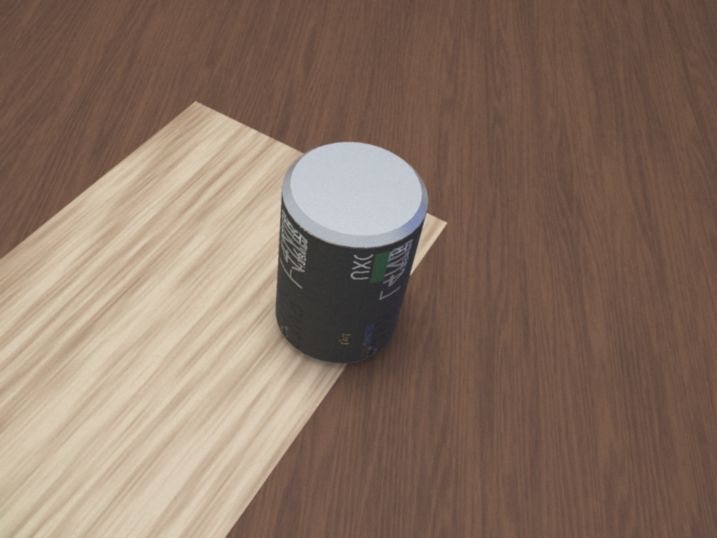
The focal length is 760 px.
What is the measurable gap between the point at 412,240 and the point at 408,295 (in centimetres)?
10.8

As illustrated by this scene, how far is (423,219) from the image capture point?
0.377 metres

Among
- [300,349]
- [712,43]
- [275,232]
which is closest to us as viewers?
[300,349]

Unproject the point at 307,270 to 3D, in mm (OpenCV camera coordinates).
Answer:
(-26, 1, 383)

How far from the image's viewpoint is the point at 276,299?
1.444 feet

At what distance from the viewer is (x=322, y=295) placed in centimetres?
39.2

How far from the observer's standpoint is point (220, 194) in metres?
0.518

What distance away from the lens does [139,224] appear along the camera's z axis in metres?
0.493

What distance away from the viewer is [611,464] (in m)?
0.422

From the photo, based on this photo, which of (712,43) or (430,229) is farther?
(712,43)

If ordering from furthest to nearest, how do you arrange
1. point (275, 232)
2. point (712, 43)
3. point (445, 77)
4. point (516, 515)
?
1. point (712, 43)
2. point (445, 77)
3. point (275, 232)
4. point (516, 515)

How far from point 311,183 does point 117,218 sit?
17.7 centimetres

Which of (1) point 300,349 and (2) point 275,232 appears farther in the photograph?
(2) point 275,232

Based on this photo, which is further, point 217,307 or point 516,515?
point 217,307

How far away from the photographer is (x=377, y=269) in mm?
376

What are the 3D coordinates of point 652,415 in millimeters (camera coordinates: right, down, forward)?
(172, 85, 446)

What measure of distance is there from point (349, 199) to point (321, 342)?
91 mm

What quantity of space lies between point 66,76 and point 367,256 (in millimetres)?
340

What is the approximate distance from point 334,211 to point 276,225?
0.145 metres

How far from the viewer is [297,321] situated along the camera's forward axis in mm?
421

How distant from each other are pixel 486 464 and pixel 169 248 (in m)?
0.234

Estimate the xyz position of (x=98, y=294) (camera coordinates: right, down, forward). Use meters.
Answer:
(-0.155, 0.015, 0.454)

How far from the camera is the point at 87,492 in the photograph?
378 millimetres
